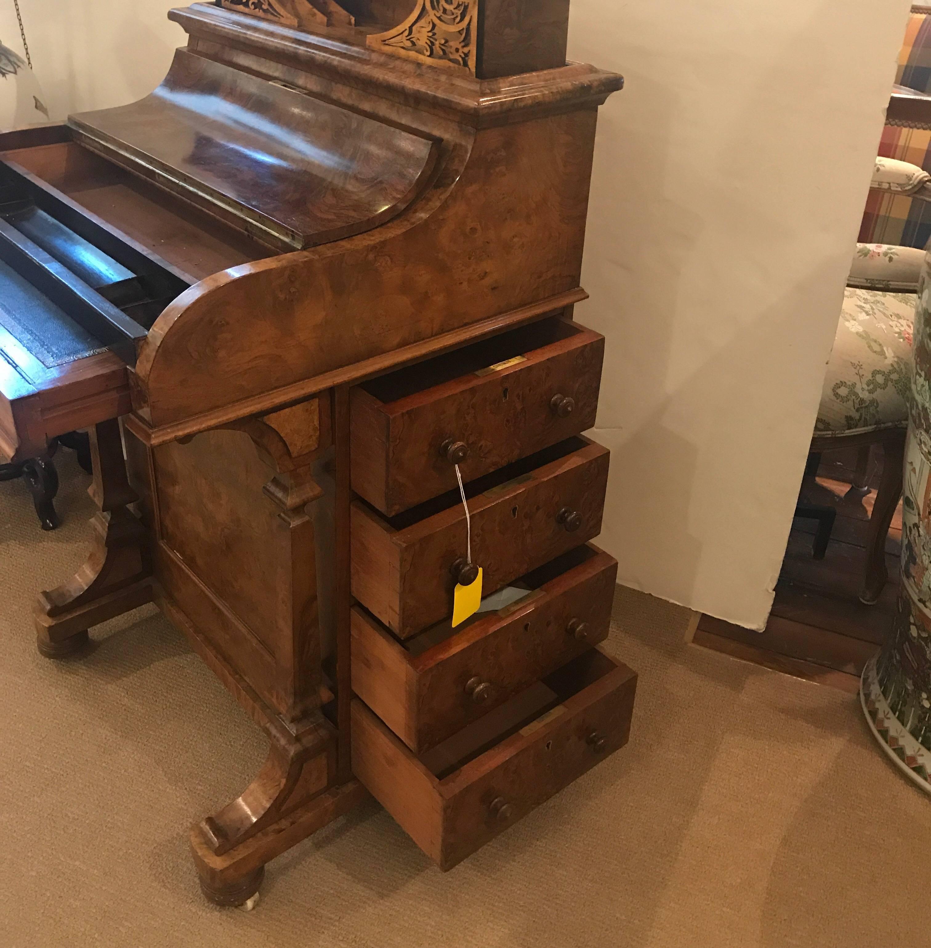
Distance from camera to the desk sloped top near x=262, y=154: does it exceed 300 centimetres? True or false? False.
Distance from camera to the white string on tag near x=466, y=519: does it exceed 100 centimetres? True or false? True.
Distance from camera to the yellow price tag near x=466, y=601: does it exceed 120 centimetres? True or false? True.
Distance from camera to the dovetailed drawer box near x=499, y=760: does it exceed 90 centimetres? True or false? True.
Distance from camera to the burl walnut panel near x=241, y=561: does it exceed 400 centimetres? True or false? False.
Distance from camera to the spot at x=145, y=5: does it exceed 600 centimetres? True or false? False.
